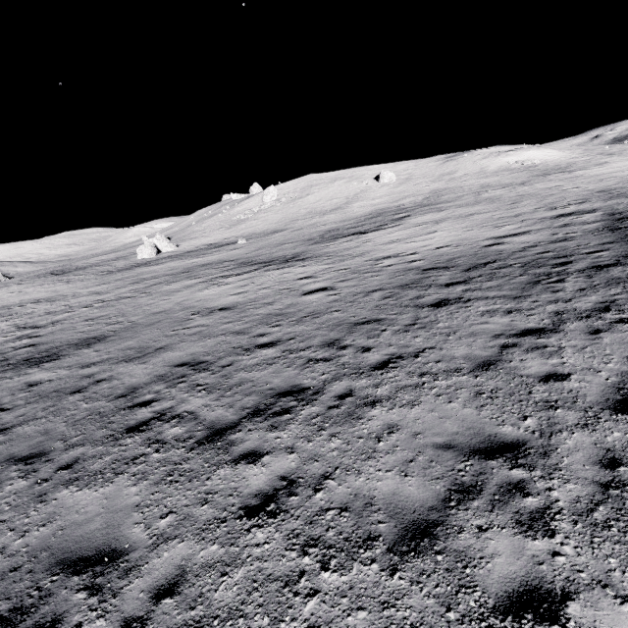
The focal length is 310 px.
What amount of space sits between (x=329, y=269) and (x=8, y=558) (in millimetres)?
16227

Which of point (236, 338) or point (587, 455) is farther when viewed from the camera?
point (236, 338)

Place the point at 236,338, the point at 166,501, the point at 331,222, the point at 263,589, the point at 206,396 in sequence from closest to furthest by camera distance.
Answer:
the point at 263,589, the point at 166,501, the point at 206,396, the point at 236,338, the point at 331,222

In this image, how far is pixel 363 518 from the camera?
409cm

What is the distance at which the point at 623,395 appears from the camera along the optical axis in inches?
203

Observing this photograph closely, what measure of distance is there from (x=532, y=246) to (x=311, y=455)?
593 inches

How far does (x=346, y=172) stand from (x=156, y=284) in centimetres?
5810

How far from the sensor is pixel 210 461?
5.62m

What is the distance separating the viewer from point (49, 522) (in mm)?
5055

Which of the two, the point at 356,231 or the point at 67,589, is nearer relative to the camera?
the point at 67,589

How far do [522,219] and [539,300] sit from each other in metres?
15.5

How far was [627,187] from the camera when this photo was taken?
2514 centimetres

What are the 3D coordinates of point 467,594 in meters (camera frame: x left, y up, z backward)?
(-1.54, -2.81, -3.14)

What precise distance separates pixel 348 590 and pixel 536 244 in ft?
54.7

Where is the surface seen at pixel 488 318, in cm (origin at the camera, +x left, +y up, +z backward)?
(-485, -12, -875)

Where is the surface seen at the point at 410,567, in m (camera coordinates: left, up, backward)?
(-1.06, -2.79, -3.46)

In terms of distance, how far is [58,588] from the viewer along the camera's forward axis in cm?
402

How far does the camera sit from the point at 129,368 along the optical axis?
10531mm

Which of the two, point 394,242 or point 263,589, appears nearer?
point 263,589

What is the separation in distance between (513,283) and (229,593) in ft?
37.9

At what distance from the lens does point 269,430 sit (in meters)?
6.12

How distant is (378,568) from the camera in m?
3.51

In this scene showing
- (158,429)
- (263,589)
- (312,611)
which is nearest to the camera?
(312,611)
